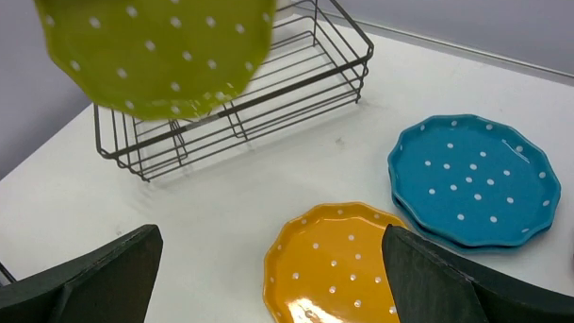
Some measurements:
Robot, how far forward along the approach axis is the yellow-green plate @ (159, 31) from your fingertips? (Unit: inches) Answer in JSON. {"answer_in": 8.8}
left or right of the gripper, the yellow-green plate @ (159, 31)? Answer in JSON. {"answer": "left"}
